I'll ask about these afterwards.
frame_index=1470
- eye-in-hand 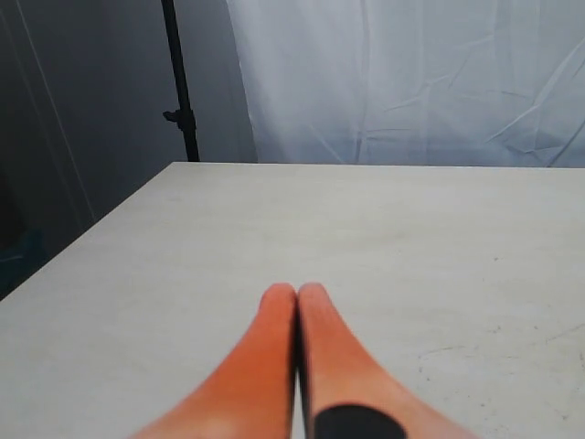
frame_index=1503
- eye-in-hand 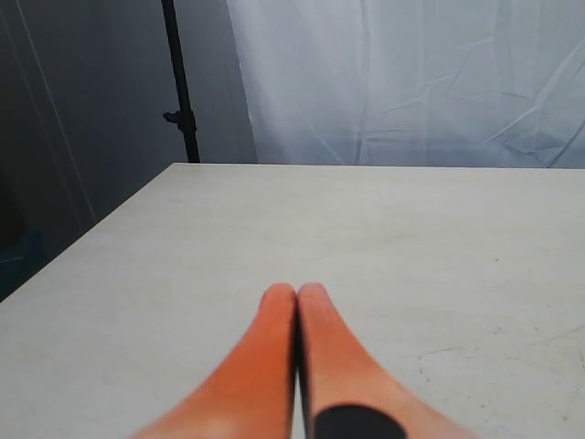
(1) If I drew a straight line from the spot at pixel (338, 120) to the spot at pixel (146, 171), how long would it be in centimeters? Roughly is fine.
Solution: 47
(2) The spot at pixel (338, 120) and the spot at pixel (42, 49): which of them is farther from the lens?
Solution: spot at pixel (42, 49)
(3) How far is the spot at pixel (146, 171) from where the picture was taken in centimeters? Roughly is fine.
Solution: 99
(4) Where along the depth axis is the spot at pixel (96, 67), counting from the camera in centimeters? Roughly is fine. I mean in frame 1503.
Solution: 91
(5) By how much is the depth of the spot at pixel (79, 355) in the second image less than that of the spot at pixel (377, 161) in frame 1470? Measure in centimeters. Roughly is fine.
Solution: 38
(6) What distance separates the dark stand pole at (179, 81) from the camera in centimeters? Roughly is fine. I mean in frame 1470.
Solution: 79
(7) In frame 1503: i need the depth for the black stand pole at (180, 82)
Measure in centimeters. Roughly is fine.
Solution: 78
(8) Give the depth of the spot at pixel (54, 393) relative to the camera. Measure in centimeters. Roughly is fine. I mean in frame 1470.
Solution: 36
